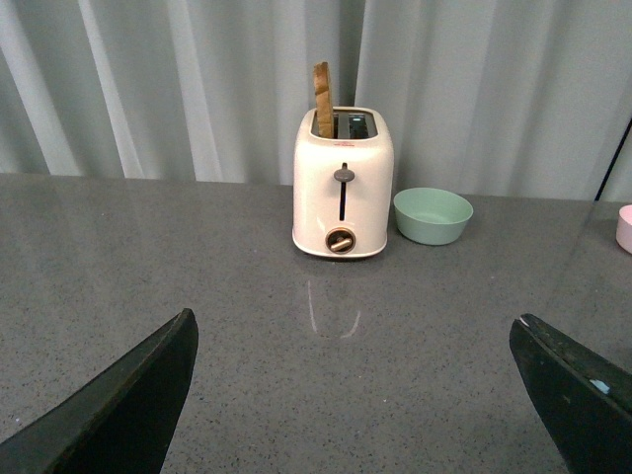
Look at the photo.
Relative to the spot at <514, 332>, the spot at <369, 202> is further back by 394 mm.
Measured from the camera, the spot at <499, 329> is 445 mm away.
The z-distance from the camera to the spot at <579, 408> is 77 mm.
